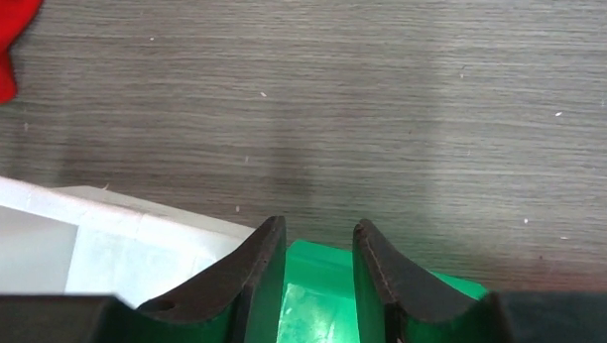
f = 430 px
Am I right that point column 52, row 333 is closer to the camera than point column 343, row 0, or not? Return a boolean.
Answer: true
Depth-wise, point column 275, row 253 or point column 199, row 3: which comes first?
Answer: point column 275, row 253
quick q: point column 150, row 155 under 17 centimeters from the cam? Return a boolean.
Answer: false
